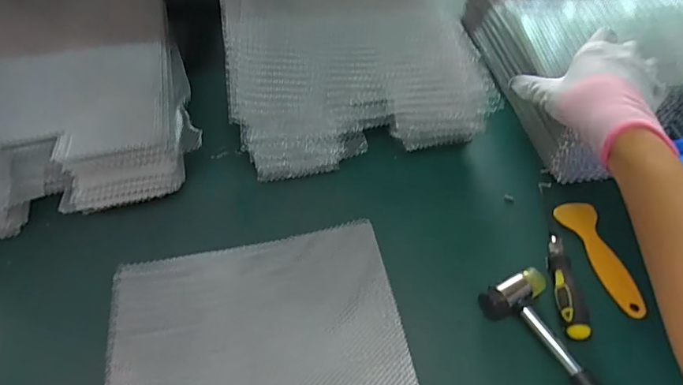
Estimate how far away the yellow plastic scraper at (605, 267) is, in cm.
44.2
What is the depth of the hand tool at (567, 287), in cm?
41.3
